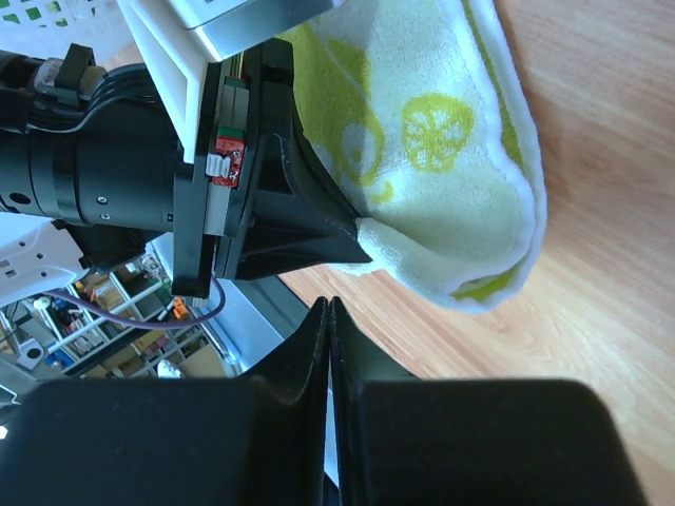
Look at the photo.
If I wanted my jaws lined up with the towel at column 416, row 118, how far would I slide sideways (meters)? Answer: 0.031 meters right
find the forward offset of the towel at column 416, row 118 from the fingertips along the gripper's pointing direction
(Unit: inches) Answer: about 2.1 inches
